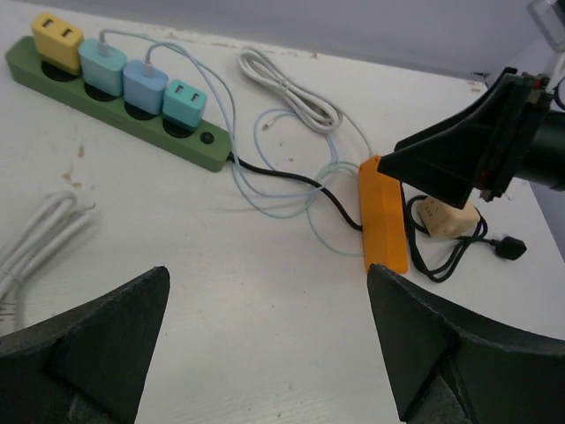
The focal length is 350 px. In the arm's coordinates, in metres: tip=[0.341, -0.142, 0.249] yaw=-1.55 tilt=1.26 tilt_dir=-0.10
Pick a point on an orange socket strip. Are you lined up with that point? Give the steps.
Orange socket strip: at (385, 247)
Where the gripper would land if lowered straight down: (194, 323)
Offset right in the picture ~ 0.219 m
Offset up in the picture ~ 0.093 m
Picture right, in the arm's axes = (cos(yaw), sin(yaw)) = (cos(-1.55), sin(-1.55)) = (0.021, -1.000)
Picture up, in the arm's axes = (-sin(yaw), cos(yaw)) = (1.000, 0.021)
Move = offset right * picture right + offset up * picture up = 0.219 * (0.021, -1.000) + 0.093 * (1.000, 0.021) = (0.098, -0.217) m
Goal = tip + move = (0.341, -0.142) + (0.098, -0.217) = (0.439, -0.359) m
Length of the move = sqrt(0.098**2 + (-0.217)**2) = 0.238 m
Lined up (within 0.02 m)? 0.238 >= 0.02, so no
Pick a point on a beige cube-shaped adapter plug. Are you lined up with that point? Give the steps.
Beige cube-shaped adapter plug: at (446, 221)
Where the gripper would land if lowered straight down: (194, 323)
Offset right in the picture ~ 0.332 m
Offset up in the picture ~ 0.146 m
Picture right, in the arm's axes = (cos(yaw), sin(yaw)) = (cos(-1.55), sin(-1.55)) = (0.021, -1.000)
Picture up, in the arm's axes = (-sin(yaw), cos(yaw)) = (1.000, 0.021)
Move = offset right * picture right + offset up * picture up = 0.332 * (0.021, -1.000) + 0.146 * (1.000, 0.021) = (0.153, -0.329) m
Goal = tip + move = (0.341, -0.142) + (0.153, -0.329) = (0.494, -0.471) m
Length of the move = sqrt(0.153**2 + (-0.329)**2) = 0.363 m
Lined up (within 0.02 m)? 0.363 >= 0.02, so no
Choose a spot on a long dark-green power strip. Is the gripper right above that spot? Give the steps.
Long dark-green power strip: at (195, 147)
Where the gripper would land if lowered straight down: (194, 323)
Offset right in the picture ~ -0.021 m
Offset up in the picture ~ 0.190 m
Picture right, in the arm's axes = (cos(yaw), sin(yaw)) = (cos(-1.55), sin(-1.55)) = (0.021, -1.000)
Picture up, in the arm's axes = (-sin(yaw), cos(yaw)) = (1.000, 0.021)
Move = offset right * picture right + offset up * picture up = -0.021 * (0.021, -1.000) + 0.190 * (1.000, 0.021) = (0.190, 0.025) m
Goal = tip + move = (0.341, -0.142) + (0.190, 0.025) = (0.531, -0.117) m
Length of the move = sqrt(0.190**2 + 0.025**2) = 0.192 m
Lined up (within 0.02 m)? 0.192 >= 0.02, so no
